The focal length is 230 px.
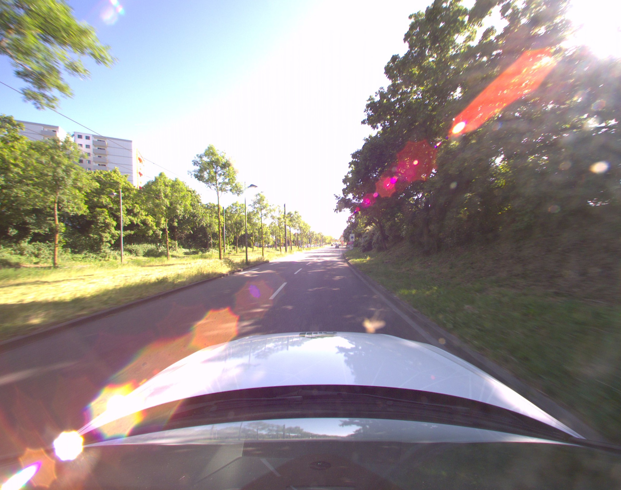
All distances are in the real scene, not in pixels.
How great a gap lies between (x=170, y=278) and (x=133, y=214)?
35458 millimetres

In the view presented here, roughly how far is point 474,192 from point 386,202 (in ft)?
13.2

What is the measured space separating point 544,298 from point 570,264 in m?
1.73

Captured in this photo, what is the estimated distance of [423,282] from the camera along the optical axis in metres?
7.23

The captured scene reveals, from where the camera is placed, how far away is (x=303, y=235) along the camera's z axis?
62.8 m

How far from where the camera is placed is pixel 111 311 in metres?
5.26

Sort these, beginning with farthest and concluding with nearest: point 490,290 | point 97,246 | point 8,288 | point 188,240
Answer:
point 188,240, point 97,246, point 8,288, point 490,290

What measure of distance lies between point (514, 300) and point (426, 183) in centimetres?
533

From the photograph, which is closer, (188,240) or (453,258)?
(453,258)

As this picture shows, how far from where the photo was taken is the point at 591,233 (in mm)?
5988

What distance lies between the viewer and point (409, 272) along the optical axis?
9.87 meters

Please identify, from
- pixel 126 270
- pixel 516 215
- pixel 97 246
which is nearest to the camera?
pixel 516 215

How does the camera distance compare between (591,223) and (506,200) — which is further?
(506,200)

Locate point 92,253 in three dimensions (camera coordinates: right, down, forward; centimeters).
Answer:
(-2718, 115, 2842)

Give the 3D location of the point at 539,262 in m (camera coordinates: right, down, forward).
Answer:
(5.82, 0.47, 6.01)

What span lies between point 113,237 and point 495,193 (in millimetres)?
38368

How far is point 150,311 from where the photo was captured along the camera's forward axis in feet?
18.7

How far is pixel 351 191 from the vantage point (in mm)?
16135

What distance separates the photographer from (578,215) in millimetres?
6914

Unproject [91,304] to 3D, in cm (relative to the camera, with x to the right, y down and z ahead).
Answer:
(-517, 140, 538)

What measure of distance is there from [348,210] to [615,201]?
21922 mm

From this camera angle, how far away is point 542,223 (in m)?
7.60

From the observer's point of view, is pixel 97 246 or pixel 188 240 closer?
pixel 97 246
